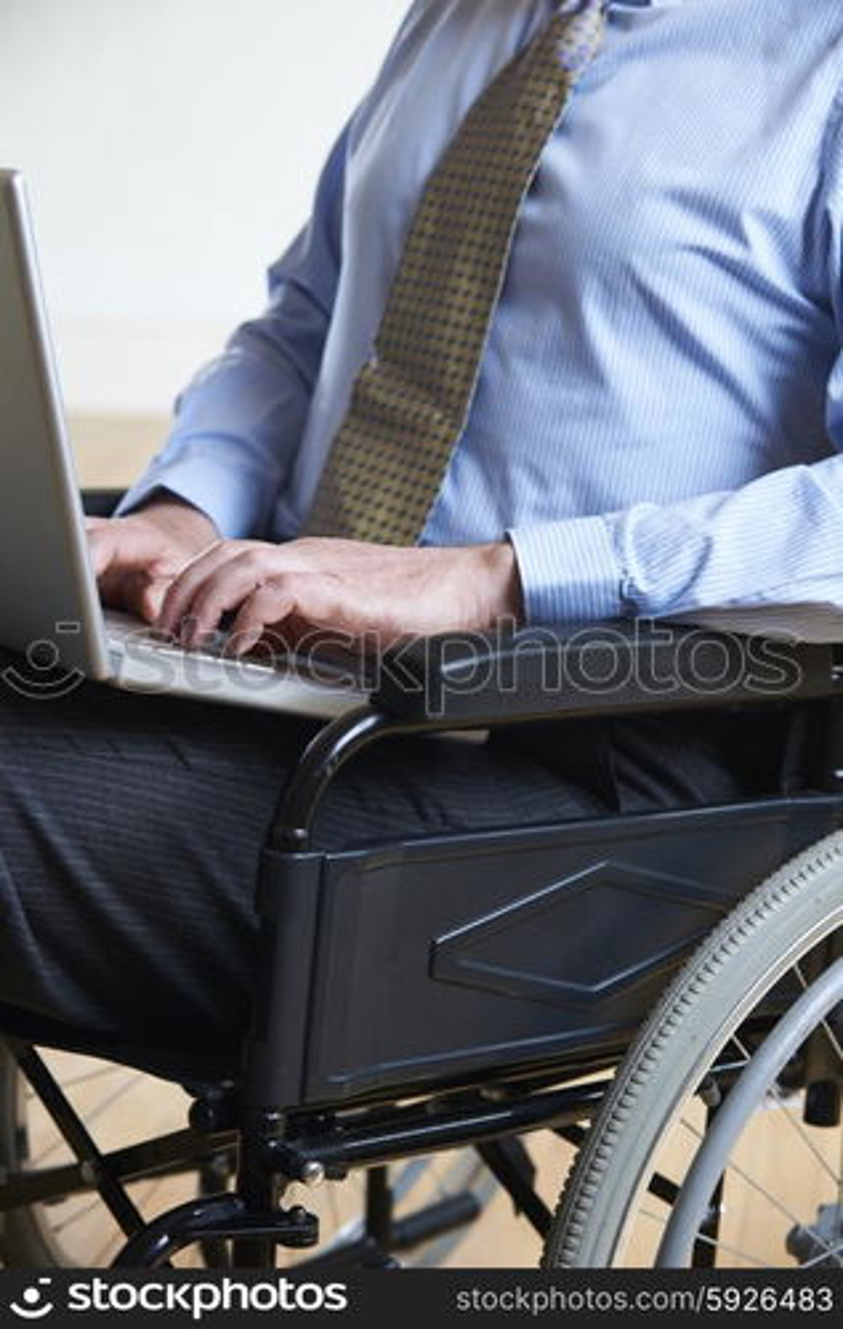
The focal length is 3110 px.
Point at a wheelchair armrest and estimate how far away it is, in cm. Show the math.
Position in the image: (597, 673)
Endpoints: (378, 679), (831, 663)
Span in the image = sqrt((831 - 378)^2 + (679 - 663)^2) = 453 px
Real span ≈ 25.1 cm
Distance from the camera = focal length * real span / span in the image = 3110 * 25.1 / 453 = 172.3 cm
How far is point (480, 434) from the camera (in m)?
2.027
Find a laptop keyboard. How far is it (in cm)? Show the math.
Position in the image: (219, 652)
Endpoints: (107, 628), (362, 673)
Span in the image = sqrt((362 - 107)^2 + (673 - 628)^2) = 259 px
Real span ≈ 15.2 cm
Distance from the camera = focal length * real span / span in the image = 3110 * 15.2 / 259 = 182.5 cm
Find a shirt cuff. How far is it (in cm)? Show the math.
Position in the image: (206, 493)
Endpoints: (134, 485), (264, 506)
Span in the image = sqrt((264 - 134)^2 + (506 - 485)^2) = 132 px
Real span ≈ 9.5 cm
Distance from the camera = focal length * real span / span in the image = 3110 * 9.5 / 132 = 223.8 cm
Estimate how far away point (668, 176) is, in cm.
196.0
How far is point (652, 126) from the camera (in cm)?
200.1
